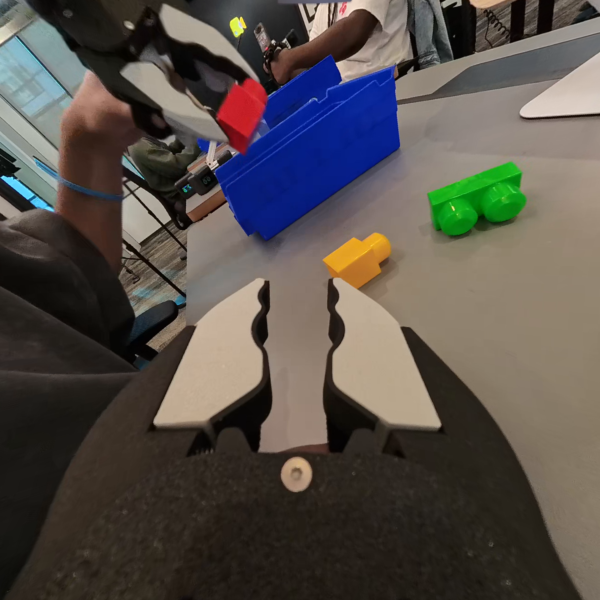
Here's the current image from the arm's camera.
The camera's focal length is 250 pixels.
How far is the bin @ (311,162) from where the picture was taken? Reply in plain English.
Answer:
Depth: 0.362 m.
Tell me the distance from the viewpoint to the yellow one-stud block @ (357,259). Reply in plain English.
Answer:
0.221 m or so.
How far off is the spot at (598,96) from whoever took this picture? Reply in plain English.
Answer:
0.253 m, roughly.
I want to know how far the green two-stud block @ (477,198) is from the bin @ (311,162). Reply in plain English.
Answer:
0.229 m or so.
please estimate depth for the red block @ (242,118)
Reply in plain English.
Answer:
Somewhere near 0.233 m.
Between the spot at (87,17) and the spot at (26,526), which is further from where the shot was taken? Reply in plain English.
Answer:
The spot at (87,17) is further.
How far away from the viewer does the green two-stud block @ (477,198) sit? Reply in plain English.
Answer:
Close to 0.213 m.
